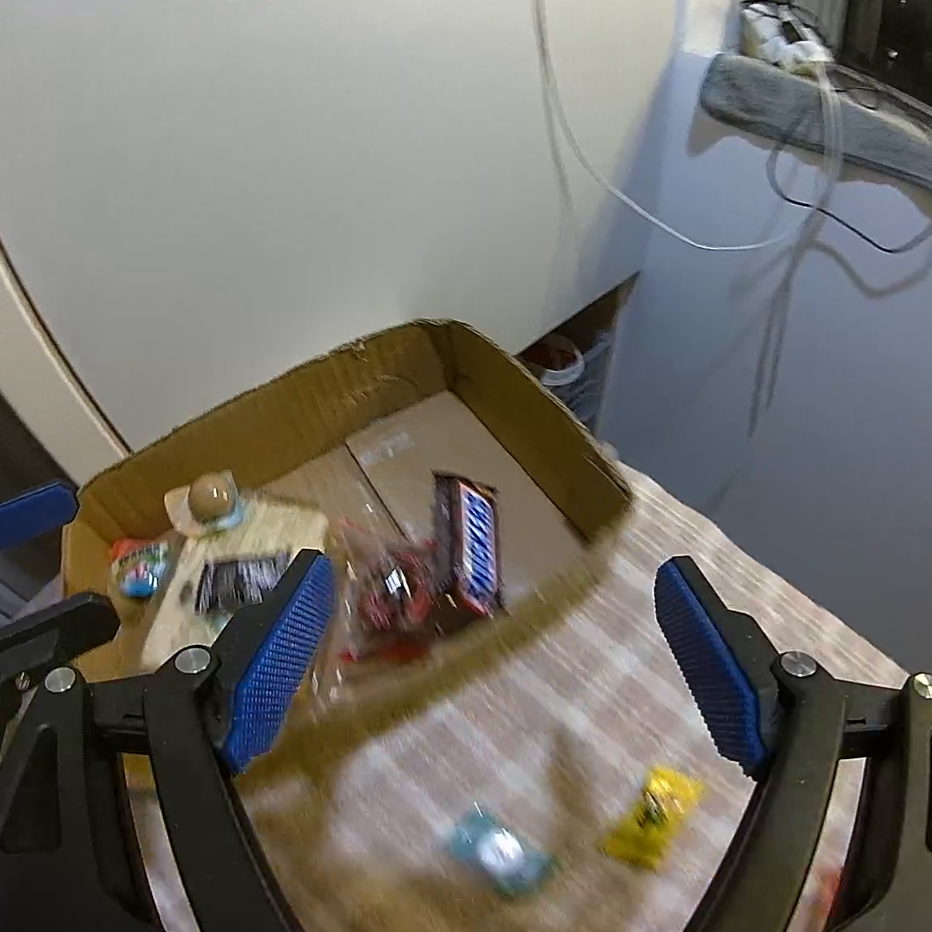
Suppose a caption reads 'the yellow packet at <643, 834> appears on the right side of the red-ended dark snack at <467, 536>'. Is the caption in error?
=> no
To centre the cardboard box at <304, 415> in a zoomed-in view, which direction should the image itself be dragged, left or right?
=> right
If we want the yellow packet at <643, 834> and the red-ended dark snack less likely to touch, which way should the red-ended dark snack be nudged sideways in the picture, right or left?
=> left
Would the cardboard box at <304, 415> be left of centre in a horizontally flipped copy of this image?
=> no
